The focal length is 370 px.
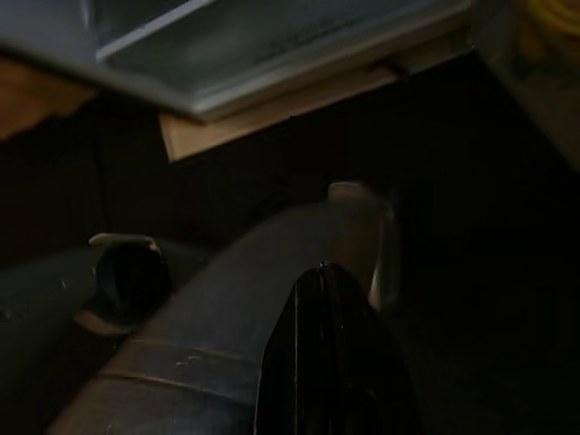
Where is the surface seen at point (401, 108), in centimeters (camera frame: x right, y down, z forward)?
(17.0, -15.8, 56.0)

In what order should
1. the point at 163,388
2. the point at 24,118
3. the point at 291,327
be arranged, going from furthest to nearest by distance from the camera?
the point at 24,118 > the point at 163,388 > the point at 291,327

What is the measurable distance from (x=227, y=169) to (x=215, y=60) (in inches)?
7.75

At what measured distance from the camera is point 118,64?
0.47 meters

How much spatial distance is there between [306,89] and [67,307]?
0.45 metres

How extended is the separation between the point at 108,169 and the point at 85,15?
366mm

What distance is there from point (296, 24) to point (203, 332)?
44.6 centimetres

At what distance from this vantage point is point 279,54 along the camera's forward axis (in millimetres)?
519

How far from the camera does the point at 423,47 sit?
0.53 m

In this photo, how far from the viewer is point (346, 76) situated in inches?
22.54

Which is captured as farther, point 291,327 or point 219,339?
point 219,339

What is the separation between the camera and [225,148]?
655 millimetres

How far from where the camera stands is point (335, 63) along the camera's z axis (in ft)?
1.75

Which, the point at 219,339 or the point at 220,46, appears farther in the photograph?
the point at 220,46

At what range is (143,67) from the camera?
1.615ft

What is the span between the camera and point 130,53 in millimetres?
446

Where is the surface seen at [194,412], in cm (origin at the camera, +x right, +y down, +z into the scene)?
(-2.7, 5.6, 10.2)

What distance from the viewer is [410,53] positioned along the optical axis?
1.755ft

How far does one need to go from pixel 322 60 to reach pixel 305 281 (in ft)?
1.61

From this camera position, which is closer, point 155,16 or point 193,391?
point 193,391

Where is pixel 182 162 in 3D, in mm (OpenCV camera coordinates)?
(-200, -92, 685)

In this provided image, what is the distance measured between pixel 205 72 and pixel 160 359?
50.5 centimetres

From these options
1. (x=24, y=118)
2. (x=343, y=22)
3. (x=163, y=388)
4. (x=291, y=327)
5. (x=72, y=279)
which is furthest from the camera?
(x=24, y=118)
